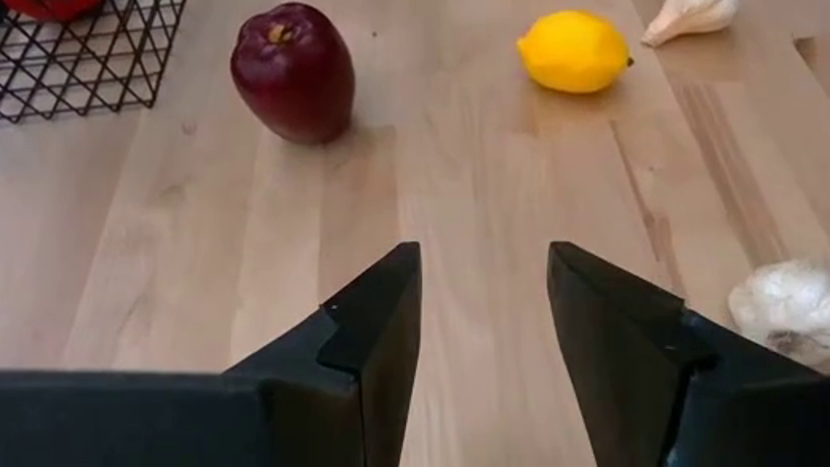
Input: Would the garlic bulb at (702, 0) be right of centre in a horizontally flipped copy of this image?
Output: no
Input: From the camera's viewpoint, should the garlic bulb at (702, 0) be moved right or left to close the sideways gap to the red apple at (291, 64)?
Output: left
